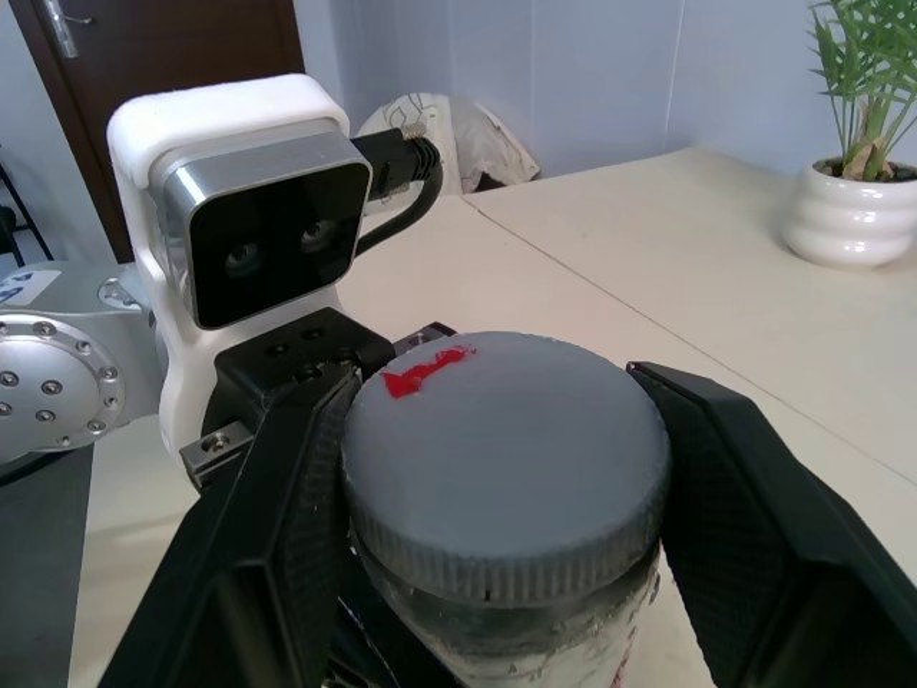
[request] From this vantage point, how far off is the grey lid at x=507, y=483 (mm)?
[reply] 74 millimeters
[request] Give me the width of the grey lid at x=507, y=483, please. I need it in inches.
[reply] 1.7 inches
